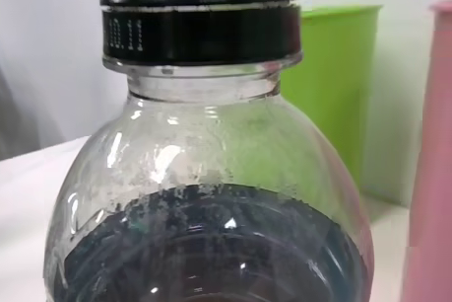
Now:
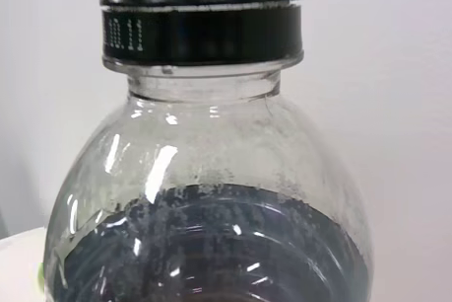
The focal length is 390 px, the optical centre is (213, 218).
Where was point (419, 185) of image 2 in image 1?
out of view
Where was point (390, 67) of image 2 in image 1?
out of view
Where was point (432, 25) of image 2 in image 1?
out of view
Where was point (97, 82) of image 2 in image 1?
out of view
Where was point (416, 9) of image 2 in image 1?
out of view
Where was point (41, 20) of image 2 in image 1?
out of view
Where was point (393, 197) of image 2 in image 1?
out of view
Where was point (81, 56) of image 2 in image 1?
out of view
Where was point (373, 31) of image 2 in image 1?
out of view
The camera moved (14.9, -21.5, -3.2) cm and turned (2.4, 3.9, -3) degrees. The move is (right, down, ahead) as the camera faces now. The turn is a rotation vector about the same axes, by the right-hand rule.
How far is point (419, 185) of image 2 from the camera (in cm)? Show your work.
Same point in image 1: out of view, so can't triangulate
Estimated depth ≈ 26.2 cm
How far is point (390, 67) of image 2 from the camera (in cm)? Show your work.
Same point in image 1: out of view, so can't triangulate
Estimated depth ≈ 25.1 cm
